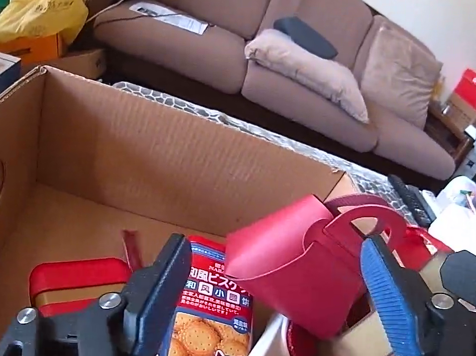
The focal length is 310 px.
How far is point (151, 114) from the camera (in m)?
0.269
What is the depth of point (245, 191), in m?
0.335
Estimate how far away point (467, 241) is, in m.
0.573
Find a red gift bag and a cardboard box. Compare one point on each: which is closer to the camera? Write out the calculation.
Red gift bag: pixel (296, 258), depth ~ 20.7 cm
Cardboard box: pixel (88, 161), depth ~ 27.7 cm
Compare the depths: 20.7 < 27.7
Closer to the camera: red gift bag
